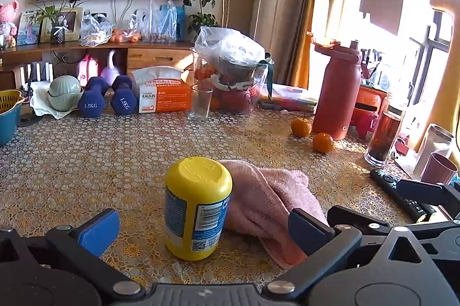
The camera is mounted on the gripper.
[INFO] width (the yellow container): 6.0 cm.
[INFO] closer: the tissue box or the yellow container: The yellow container.
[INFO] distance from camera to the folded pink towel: 27.2 cm.
